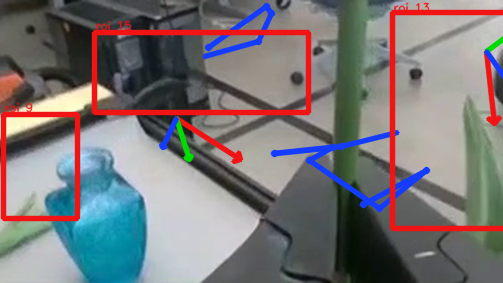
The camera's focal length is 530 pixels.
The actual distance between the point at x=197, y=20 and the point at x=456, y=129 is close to 125 cm.
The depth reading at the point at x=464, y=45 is 305 cm.
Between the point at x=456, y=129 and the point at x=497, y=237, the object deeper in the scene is the point at x=456, y=129.
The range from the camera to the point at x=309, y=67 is 290 cm.
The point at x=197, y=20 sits 242 cm from the camera.
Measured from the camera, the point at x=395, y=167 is 206 cm away.
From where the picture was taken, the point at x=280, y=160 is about 215 cm away.
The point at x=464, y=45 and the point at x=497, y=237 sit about 315 cm from each other.
